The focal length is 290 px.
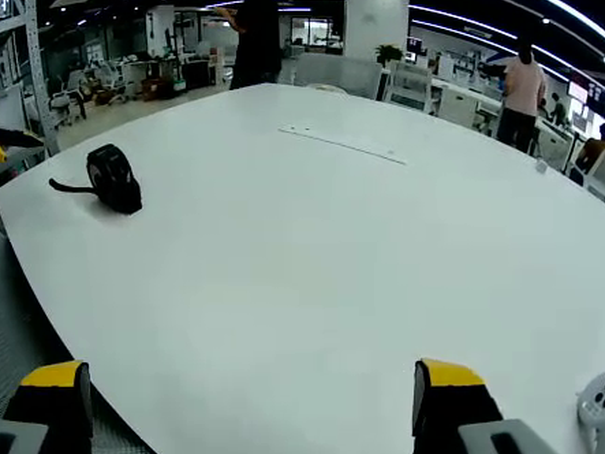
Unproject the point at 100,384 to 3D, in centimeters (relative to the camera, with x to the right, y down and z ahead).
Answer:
(-15.4, 12.8, 16.2)

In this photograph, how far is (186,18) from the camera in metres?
4.702

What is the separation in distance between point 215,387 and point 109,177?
11.60 inches

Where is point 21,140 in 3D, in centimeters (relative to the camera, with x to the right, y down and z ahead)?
(-44.5, -14.8, 28.3)

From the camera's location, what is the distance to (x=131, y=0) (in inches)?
155.94

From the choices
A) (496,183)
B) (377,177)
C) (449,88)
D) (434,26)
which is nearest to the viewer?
(377,177)

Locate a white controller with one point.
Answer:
(601, 409)

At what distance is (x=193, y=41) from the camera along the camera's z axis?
4.870 metres

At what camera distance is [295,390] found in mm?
193

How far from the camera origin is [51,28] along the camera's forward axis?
2.957 meters

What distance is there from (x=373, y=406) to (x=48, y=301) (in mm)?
329

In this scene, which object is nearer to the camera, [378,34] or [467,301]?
[467,301]

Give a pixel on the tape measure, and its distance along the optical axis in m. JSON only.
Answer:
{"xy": [115, 177], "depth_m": 0.317}

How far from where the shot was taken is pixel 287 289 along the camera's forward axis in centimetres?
27.3

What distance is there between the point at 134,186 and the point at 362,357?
1.134ft

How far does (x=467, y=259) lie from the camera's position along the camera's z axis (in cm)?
33.3

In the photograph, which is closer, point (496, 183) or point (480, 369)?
point (480, 369)

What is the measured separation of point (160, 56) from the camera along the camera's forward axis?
406.1cm

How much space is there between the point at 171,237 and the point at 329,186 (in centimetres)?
24.5
